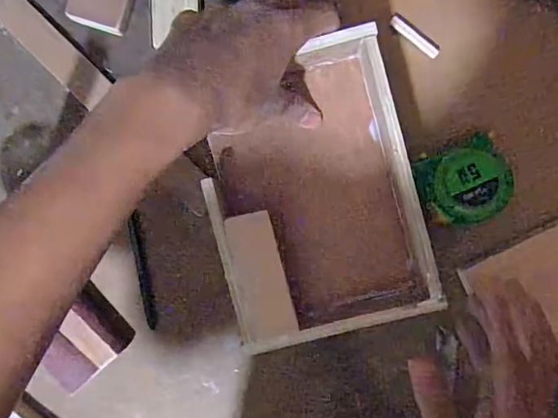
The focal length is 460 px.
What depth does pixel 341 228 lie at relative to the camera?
0.36 m

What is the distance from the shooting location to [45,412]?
414 mm

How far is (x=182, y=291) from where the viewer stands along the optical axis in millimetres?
417

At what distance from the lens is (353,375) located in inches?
16.06

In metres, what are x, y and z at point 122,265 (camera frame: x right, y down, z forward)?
(-0.140, 0.051, 0.414)

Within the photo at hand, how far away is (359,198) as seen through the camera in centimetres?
36.0

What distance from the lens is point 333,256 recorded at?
362 millimetres

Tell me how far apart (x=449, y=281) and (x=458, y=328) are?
0.04 m

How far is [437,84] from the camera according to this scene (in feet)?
1.32

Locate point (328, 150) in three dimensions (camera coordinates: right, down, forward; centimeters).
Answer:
(3.8, -4.5, 35.8)

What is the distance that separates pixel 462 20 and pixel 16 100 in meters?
0.40

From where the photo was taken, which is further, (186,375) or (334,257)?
(186,375)

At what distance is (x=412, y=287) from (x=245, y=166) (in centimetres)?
15.7

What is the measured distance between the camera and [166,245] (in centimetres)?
41.3

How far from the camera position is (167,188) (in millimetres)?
401

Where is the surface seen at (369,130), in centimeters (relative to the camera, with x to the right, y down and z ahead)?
(6.9, -6.0, 35.4)

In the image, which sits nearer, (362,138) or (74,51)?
(362,138)

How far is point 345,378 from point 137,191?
27.4 centimetres

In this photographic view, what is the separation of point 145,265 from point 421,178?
250 millimetres

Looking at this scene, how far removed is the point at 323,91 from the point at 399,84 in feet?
0.30

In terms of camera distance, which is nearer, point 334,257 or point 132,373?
point 334,257
